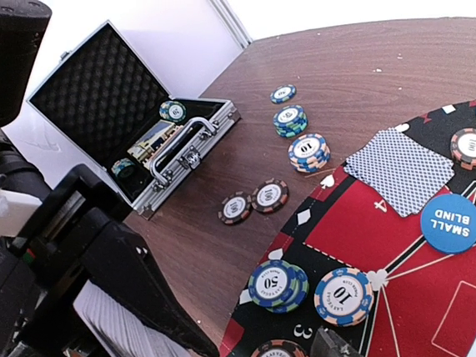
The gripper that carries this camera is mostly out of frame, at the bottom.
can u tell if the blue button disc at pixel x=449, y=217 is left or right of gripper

right

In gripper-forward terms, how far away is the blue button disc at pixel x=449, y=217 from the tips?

7.5 centimeters

